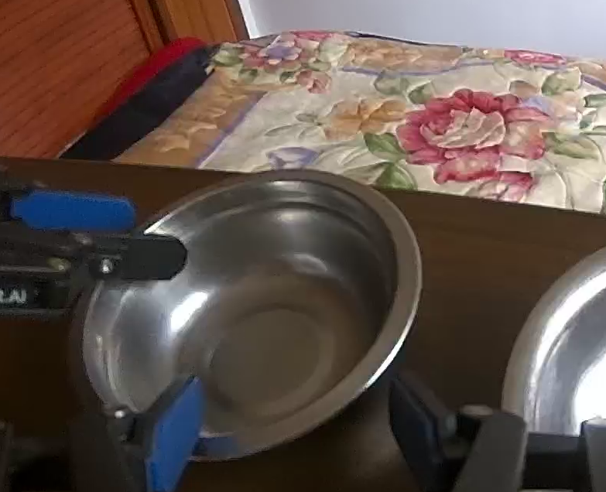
### the spot at column 28, row 389 vs the spot at column 354, row 160, which is further away
spot at column 354, row 160

### Camera distance of the spot at column 282, row 456 in cm? A rough figure will do. Leave out the unit.
17

### need distance the spot at column 142, row 249 to the spot at column 282, row 456
Give it in cm. A rough figure will do. Leave out the unit.
8

### Guess how far the spot at column 100, row 487 is from the lens. Give it in cm. A rough figure will do. Leave out the unit.
7

### At what distance from the camera does the spot at column 142, row 249 appear in cm? A rough figure will do. Leave out the unit.
19

### What's the range from the camera to the spot at column 527, row 176 in cm? A rough figure will do. Leave out the unit.
77

